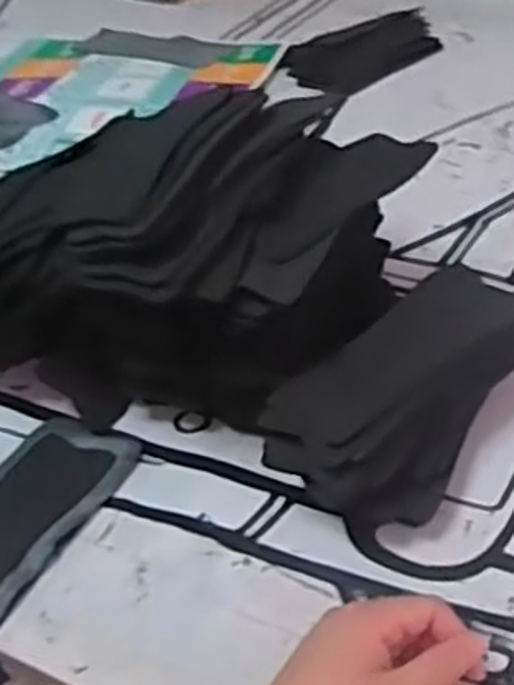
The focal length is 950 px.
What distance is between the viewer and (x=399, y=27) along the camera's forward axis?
4.577ft

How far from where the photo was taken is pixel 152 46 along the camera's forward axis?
142.5 centimetres

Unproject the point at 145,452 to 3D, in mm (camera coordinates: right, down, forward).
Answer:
(-87, 88, 761)

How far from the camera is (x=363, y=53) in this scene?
133.9 centimetres

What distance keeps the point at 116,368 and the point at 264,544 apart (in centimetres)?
18.9

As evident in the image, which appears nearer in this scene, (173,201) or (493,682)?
(493,682)

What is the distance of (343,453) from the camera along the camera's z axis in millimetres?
599

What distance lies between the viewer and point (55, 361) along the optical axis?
764 mm

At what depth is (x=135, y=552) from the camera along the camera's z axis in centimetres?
67.6

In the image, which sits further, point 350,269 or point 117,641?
point 350,269

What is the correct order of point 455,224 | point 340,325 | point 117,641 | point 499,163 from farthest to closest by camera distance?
point 499,163
point 455,224
point 340,325
point 117,641

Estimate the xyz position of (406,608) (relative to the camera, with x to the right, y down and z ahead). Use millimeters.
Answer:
(84, 151, 524)

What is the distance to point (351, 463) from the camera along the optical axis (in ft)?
1.969

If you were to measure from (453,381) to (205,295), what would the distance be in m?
0.177

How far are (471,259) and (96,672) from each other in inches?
20.52

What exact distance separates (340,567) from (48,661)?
200 mm

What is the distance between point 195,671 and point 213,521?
12.0 cm

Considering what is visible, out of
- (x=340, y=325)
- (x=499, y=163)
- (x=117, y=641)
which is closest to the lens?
(x=117, y=641)

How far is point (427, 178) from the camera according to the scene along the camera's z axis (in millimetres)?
1056

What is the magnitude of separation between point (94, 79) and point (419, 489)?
0.888 m

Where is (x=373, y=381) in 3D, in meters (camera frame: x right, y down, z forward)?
(0.078, 0.026, 0.633)

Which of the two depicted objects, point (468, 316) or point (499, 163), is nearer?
point (468, 316)

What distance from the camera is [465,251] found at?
0.920 m
